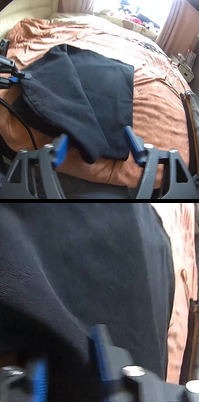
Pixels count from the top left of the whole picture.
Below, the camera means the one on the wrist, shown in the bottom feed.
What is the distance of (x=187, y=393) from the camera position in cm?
7.5

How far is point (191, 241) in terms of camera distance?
61.7 centimetres

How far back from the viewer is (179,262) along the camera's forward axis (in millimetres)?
467

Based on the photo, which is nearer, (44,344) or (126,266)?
(44,344)

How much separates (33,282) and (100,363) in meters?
0.051

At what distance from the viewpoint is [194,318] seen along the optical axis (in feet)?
1.864

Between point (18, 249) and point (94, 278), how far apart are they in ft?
0.241

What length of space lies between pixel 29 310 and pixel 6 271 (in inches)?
0.88

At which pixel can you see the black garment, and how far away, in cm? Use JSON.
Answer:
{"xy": [54, 248], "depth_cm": 13.8}

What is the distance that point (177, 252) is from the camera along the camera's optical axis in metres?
0.472

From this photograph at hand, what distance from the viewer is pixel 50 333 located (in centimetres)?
10.4

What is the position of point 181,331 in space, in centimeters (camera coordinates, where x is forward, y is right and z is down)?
(46.2, 18.9, 6.9)

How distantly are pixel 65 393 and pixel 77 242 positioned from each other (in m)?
0.108

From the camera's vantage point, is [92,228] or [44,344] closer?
[44,344]

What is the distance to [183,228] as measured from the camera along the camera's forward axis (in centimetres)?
54.6

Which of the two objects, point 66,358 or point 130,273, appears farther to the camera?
point 130,273

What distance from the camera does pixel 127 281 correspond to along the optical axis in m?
0.188

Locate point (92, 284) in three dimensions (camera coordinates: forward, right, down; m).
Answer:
(0.163, -0.005, -0.014)
